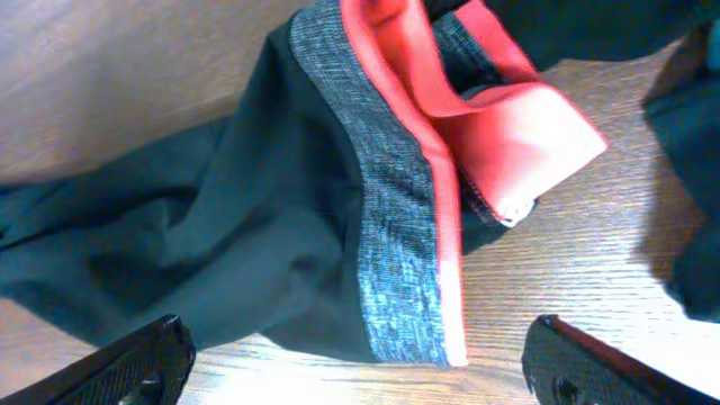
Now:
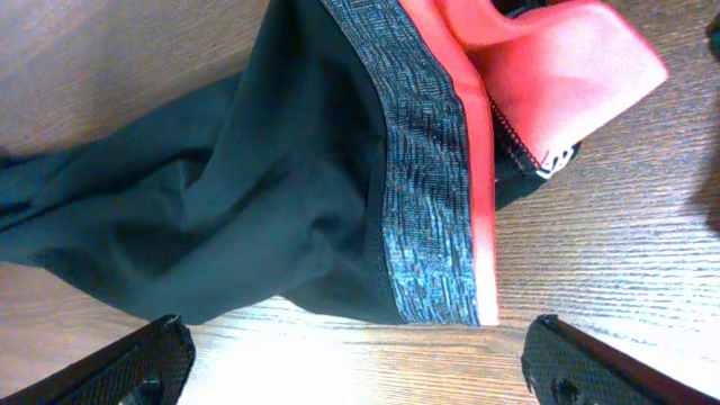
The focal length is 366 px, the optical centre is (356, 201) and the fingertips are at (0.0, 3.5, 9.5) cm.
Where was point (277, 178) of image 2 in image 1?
[260, 220]
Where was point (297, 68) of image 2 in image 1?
[281, 120]
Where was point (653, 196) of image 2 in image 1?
[603, 245]
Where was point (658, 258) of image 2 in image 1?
[611, 301]
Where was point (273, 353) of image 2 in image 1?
[252, 390]
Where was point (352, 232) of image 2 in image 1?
[330, 275]
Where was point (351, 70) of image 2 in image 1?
[331, 126]
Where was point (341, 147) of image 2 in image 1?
[320, 196]
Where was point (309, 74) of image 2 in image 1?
[292, 128]
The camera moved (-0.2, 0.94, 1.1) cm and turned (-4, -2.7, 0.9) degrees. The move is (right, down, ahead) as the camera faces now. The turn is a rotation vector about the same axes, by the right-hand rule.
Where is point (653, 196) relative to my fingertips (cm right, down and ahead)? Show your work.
In image 1: (603, 245)
Lens distortion: small
Without the rotation = (603, 245) rotated by (4, 2.7, -0.9) degrees = (628, 216)
Shift in x = 628 − 653 = -25 px
Pixels from centre = 628 − 356 = 272 px
Depth = (focal length × move right − pixels from centre × move ahead) / shift = (366 × (-0.2) − 272 × 1.1) / (-25) = (-73.2 − 299.2) / (-25) = -372.4 / (-25) = 14.9 cm
Right of the camera = (x − centre x) × depth / focal length = (653 − 356) × 14.9 / 366 = 12.1 cm
Down from the camera = (y − centre y) × depth / focal length = (196 − 201) × 14.9 / 366 = -0.2 cm
Offset = (right, down, depth) − fingertips = (12.1, -0.2, 14.9) − (0.0, 3.5, 9.5) = (12.1, -3.7, 5.4) cm
Between the fingers? no
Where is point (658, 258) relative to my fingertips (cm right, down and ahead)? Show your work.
In image 1: (611, 301)
Lens distortion: small
Without the rotation = (611, 301) rotated by (4, 2.7, -0.9) degrees = (634, 273)
Shift in x = 634 − 658 = -24 px
Pixels from centre = 634 − 356 = 278 px
Depth = (focal length × move right − pixels from centre × move ahead) / shift = (366 × (-0.2) − 278 × 1.1) / (-24) = (-73.2 − 305.8) / (-24) = -379 / (-24) = 15.8 cm
Right of the camera ≈ 13.2 cm
Down from the camera ≈ 2.5 cm
Offset = (right, down, depth) − fingertips = (13.2, 2.5, 15.8) − (0.0, 3.5, 9.5) = (13.2, -1.0, 6.3) cm
Between the fingers? no
